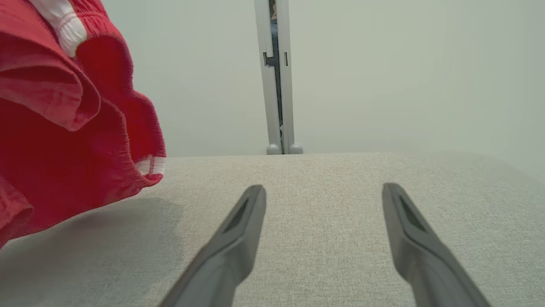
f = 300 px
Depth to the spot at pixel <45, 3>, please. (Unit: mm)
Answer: 203 mm
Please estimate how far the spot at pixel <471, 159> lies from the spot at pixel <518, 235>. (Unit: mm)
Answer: 217 mm
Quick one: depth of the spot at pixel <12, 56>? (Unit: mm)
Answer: 186 mm
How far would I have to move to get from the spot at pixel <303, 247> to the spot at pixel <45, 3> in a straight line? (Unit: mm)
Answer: 276 mm
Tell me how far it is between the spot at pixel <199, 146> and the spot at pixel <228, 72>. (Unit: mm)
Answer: 246 mm
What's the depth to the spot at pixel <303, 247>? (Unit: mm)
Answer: 300 mm
